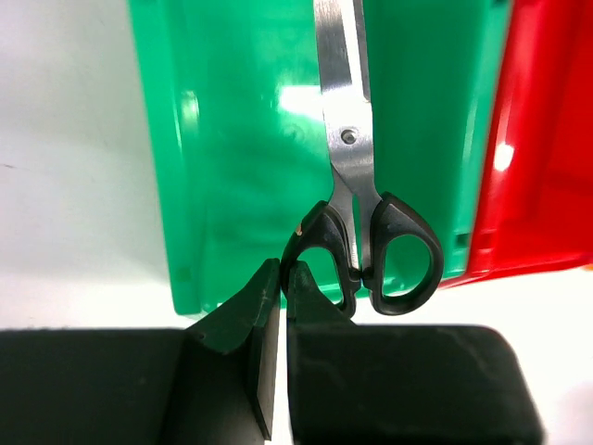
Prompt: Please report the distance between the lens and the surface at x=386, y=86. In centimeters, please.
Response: It's about 18.3 centimeters away.

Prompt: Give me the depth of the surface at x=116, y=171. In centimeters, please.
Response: 18.3 centimeters or so.

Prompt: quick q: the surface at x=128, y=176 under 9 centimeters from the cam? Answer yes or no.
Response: No

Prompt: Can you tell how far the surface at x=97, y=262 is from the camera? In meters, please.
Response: Looks like 0.199 meters.

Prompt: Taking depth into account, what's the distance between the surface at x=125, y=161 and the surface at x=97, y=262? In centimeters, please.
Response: Around 6.0 centimeters, point to point.

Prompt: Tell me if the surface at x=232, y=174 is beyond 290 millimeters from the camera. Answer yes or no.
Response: No

